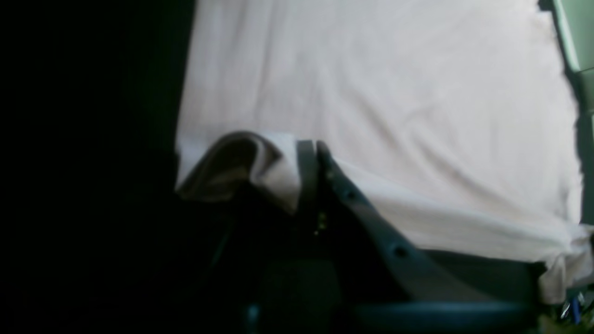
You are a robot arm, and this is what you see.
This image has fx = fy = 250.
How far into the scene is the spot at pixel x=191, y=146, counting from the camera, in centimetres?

15.8cm.

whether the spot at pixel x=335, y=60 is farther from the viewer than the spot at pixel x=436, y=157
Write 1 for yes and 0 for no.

0

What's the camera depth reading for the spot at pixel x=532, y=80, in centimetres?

38.4cm.

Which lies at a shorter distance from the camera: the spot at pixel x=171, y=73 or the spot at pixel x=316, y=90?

The spot at pixel x=171, y=73.

